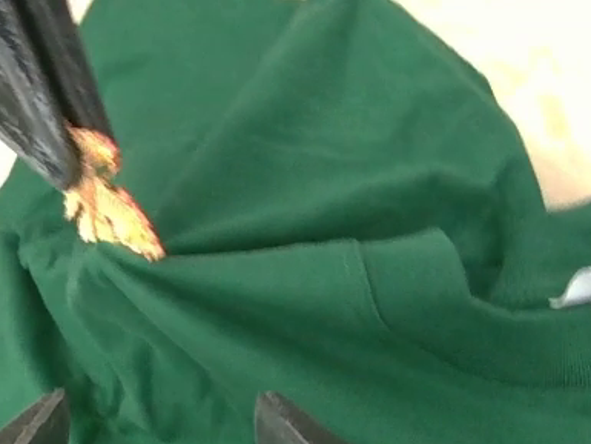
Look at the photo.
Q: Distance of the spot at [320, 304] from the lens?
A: It's 25.0 cm away.
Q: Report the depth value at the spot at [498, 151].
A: The spot at [498, 151] sits about 27.3 cm away.
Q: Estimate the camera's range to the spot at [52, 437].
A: 11.0 cm or so.
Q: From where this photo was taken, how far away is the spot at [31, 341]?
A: Its depth is about 30.9 cm.
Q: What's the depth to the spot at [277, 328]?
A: I'd say 25.4 cm.
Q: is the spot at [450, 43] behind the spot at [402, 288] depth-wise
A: Yep.
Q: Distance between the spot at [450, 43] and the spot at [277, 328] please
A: Around 14.7 cm.
